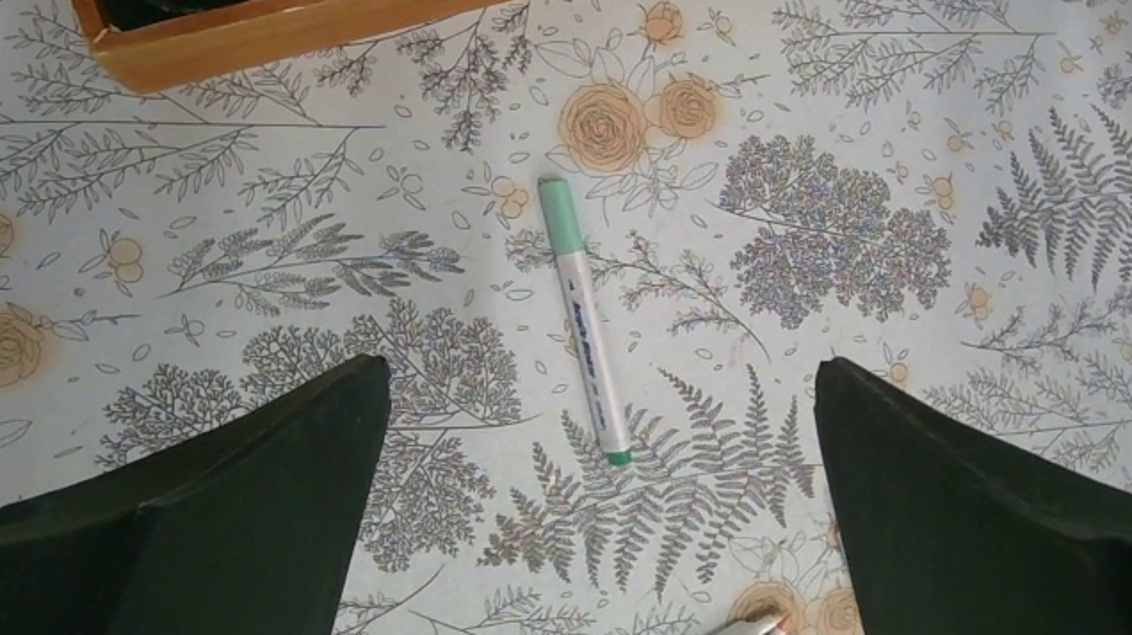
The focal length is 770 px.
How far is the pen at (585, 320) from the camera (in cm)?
32.4
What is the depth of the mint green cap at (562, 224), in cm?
32.0
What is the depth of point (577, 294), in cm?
32.1
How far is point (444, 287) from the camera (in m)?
0.311
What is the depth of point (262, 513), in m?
0.095
